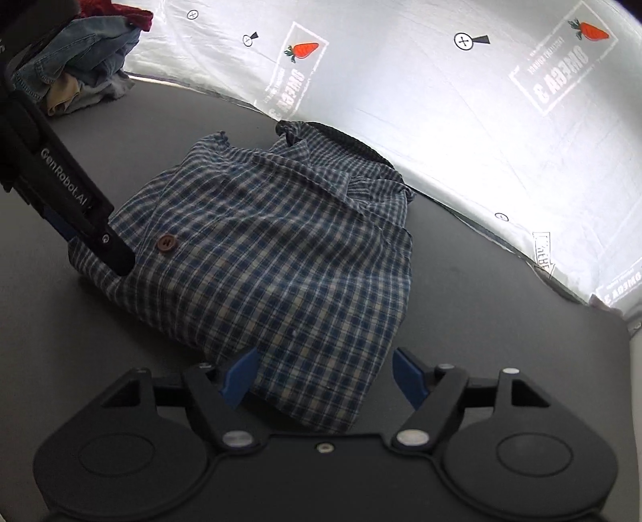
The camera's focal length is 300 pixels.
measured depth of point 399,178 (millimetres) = 447
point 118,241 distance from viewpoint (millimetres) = 140
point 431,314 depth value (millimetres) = 305
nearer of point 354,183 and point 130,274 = point 130,274
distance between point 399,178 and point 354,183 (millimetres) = 92
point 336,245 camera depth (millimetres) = 220
